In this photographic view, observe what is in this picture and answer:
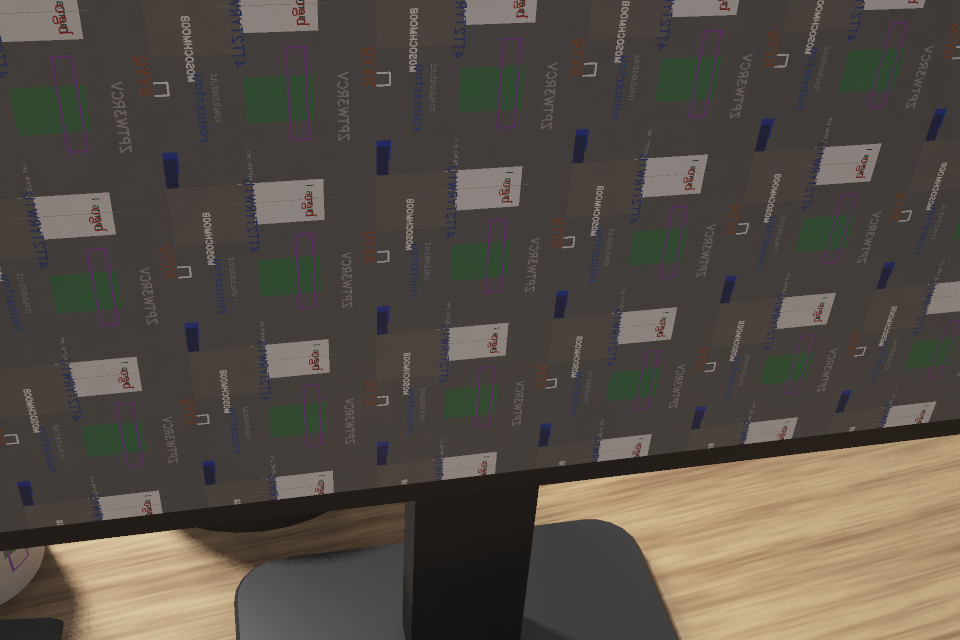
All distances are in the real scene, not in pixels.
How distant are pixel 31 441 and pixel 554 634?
285 millimetres

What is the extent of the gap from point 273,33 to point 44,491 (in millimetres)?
202

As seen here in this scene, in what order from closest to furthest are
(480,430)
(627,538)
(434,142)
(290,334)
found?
(434,142)
(290,334)
(480,430)
(627,538)

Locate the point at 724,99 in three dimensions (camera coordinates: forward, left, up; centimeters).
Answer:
(38.7, -8.3, 7.5)

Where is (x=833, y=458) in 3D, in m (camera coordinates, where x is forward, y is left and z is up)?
(0.708, -0.219, -0.086)

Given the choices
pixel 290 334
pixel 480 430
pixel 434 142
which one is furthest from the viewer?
pixel 480 430

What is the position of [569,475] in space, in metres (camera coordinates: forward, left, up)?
(0.487, -0.038, -0.066)

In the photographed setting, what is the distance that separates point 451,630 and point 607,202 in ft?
0.816

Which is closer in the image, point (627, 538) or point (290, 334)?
point (290, 334)

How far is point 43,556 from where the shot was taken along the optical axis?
0.606 meters

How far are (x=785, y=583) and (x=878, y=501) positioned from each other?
0.312 ft

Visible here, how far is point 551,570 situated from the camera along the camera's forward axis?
0.612 meters

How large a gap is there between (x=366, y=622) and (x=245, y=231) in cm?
27.2

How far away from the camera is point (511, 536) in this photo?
518 millimetres

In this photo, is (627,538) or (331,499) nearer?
(331,499)

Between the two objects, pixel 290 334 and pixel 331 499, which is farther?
pixel 331 499

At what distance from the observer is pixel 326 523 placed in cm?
64.3

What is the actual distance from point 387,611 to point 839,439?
241 mm

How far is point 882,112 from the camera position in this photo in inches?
15.93

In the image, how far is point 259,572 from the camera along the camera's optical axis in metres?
0.601

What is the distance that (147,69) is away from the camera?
1.106 feet

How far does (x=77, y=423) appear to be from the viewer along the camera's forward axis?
1.353ft

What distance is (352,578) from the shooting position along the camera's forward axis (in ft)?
1.971
